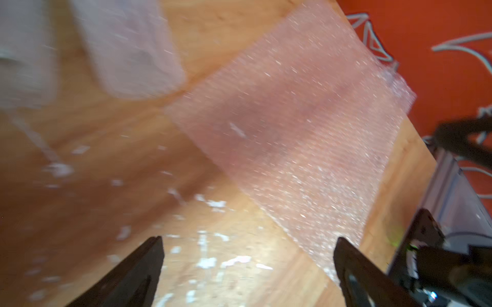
wrist-cam end effector alignment to the bubble wrap at 294,117:
Right by 0.072 metres and up by 0.009 metres
the bubble wrap at 294,117 depth along approach from the jaw tips:
0.196 metres
